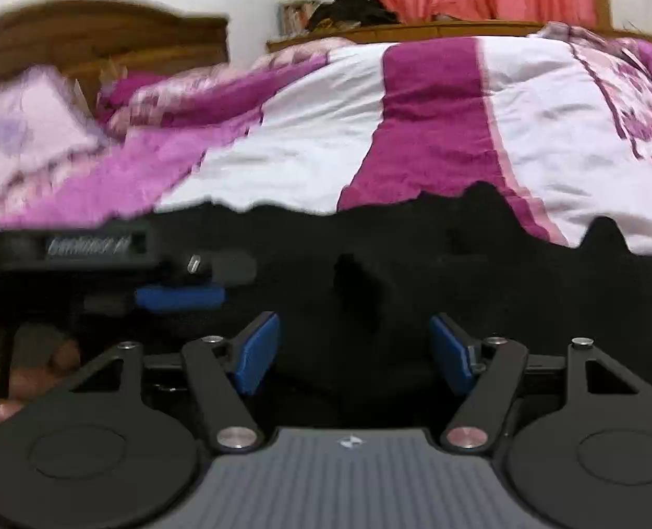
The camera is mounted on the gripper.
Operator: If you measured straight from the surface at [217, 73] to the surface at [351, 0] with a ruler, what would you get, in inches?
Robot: 61.4 inches
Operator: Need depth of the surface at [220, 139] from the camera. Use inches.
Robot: 30.9 inches
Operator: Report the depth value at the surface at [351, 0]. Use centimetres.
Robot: 223.9 centimetres
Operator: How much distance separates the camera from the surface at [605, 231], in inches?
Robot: 8.1 inches
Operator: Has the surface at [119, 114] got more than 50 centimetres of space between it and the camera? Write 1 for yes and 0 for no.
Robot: 1
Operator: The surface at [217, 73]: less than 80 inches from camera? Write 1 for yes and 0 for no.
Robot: 1
